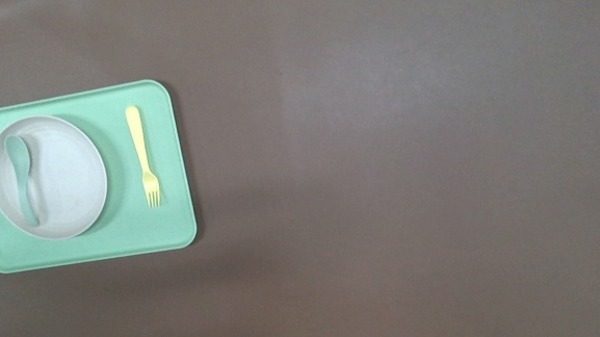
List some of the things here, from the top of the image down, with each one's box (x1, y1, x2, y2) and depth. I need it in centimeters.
- yellow fork: [126, 105, 160, 207]; 64.1 cm
- teal spoon: [4, 135, 38, 227]; 63.0 cm

